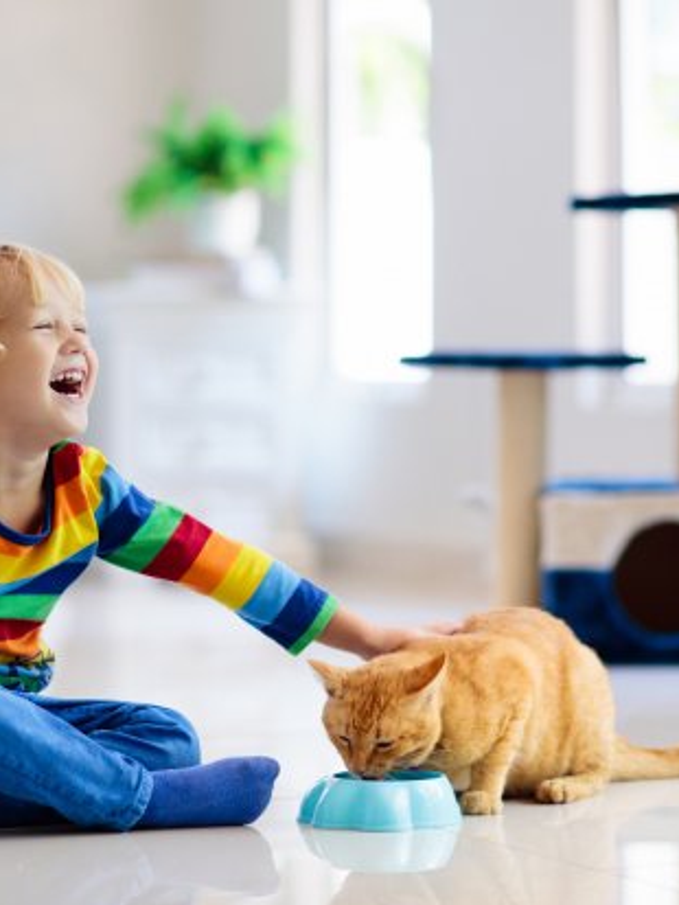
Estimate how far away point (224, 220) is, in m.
5.164
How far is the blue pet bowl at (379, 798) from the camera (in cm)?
200.2
